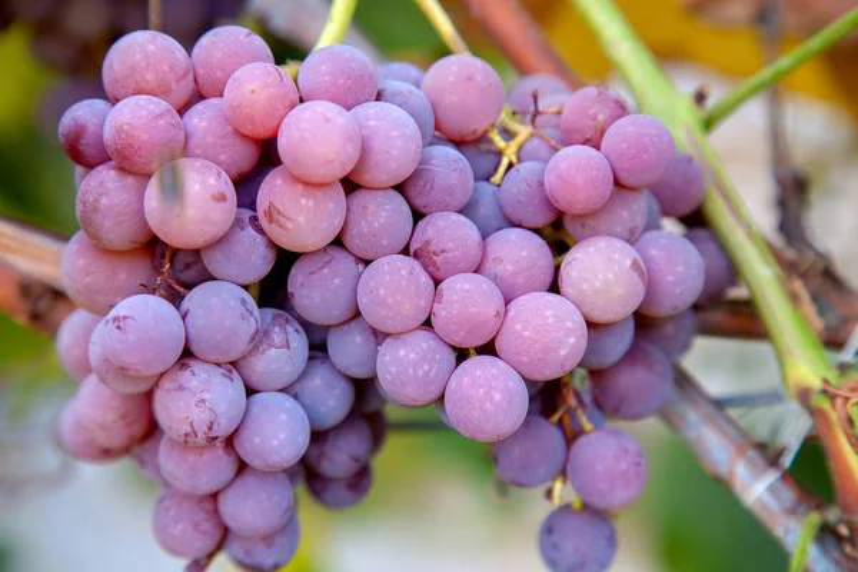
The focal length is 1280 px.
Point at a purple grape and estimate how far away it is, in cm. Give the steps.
Location: (103, 273)
Edges: (60, 270), (156, 276)
Span in pixels = √((156 - 60)² + (276 - 270)²) = 96 px
Actual span ≈ 2.0 cm
Depth = focal length · actual span / span in pixels = 1280 · 2.0 / 96 = 26.7 cm
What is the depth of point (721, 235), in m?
0.317
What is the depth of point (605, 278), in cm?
25.9
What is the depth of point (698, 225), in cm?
32.5
